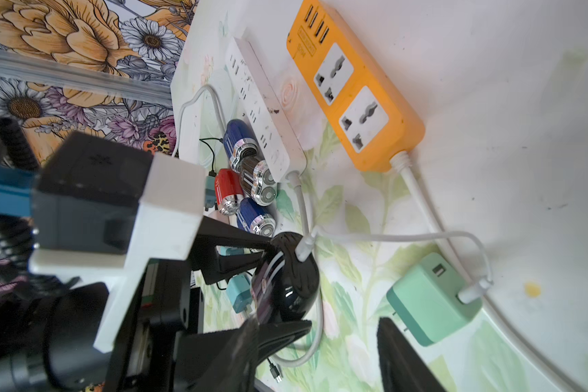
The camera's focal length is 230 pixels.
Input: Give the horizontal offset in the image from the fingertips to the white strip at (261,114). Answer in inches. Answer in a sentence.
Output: Taken left-right from the claw, the white strip at (261,114) is located 2.8 inches to the left.
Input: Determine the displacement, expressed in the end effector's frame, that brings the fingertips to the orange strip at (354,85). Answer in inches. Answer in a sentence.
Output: The TCP reaches the orange strip at (354,85) after a tool-frame translation of 1.0 inches to the right, 3.2 inches up and 5.1 inches forward.
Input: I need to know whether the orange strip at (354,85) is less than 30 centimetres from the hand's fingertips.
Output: yes
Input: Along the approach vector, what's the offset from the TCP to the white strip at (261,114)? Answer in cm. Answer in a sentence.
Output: The fingertips would draw level with the white strip at (261,114) after a forward move of 23.5 centimetres.
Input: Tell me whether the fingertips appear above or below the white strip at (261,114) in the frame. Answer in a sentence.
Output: In the frame, the fingertips are below the white strip at (261,114).
